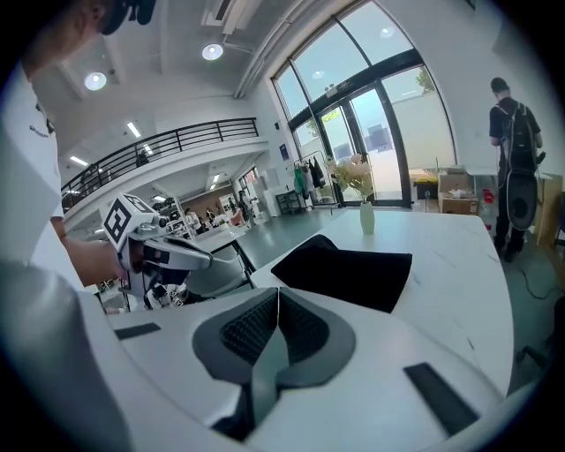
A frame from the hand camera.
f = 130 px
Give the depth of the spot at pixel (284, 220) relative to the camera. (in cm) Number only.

394.5

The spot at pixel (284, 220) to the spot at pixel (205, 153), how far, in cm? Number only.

298.3

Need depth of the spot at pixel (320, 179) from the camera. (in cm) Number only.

318.3

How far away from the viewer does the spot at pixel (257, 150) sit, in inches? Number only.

161.5

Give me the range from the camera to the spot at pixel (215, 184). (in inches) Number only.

198.0

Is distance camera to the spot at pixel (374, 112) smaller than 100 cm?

No

